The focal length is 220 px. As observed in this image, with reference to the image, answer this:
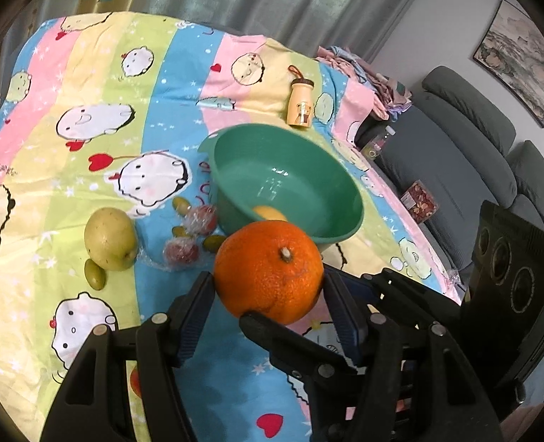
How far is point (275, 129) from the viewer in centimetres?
31.5

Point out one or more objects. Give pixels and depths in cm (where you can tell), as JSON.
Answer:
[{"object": "green bowl", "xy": [343, 200], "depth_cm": 31.0}, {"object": "orange", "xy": [268, 272], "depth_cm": 10.3}, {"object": "pale green fruit", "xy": [110, 238], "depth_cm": 14.5}, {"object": "striped sheet", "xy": [37, 186]}]

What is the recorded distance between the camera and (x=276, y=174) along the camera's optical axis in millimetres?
352

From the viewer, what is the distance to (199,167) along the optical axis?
12.03 inches

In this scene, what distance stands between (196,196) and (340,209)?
202mm

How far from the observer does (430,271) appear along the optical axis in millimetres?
414

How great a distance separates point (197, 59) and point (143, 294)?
1.627 ft

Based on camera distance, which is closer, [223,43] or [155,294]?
[155,294]

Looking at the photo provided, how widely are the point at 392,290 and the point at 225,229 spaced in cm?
18.0

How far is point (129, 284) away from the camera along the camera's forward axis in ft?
0.547

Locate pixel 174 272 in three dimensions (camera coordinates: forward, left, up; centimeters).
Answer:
(19.6, 9.6, -5.1)

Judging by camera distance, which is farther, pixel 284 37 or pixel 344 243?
pixel 284 37

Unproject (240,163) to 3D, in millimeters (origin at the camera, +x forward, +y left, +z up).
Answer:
(318, 47, 87)

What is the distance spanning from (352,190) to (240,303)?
0.818ft

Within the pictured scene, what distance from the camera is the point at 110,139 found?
0.260 metres

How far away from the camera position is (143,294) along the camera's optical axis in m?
0.168

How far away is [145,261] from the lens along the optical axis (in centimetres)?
18.9

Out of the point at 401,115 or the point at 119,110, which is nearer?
the point at 119,110
